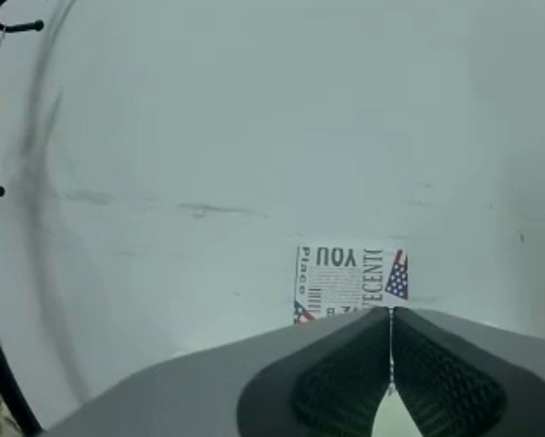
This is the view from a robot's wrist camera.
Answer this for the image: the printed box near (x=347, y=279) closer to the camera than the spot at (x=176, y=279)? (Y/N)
Y
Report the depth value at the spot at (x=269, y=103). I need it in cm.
About 41.8 cm from the camera.
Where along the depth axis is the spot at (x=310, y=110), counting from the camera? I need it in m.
I'd say 0.401 m.
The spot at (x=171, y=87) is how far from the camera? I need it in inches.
About 18.2 in.
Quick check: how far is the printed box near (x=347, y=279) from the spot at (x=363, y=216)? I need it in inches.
I'd say 4.0 in.
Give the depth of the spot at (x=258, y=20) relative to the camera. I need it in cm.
Maybe 39.9 cm.
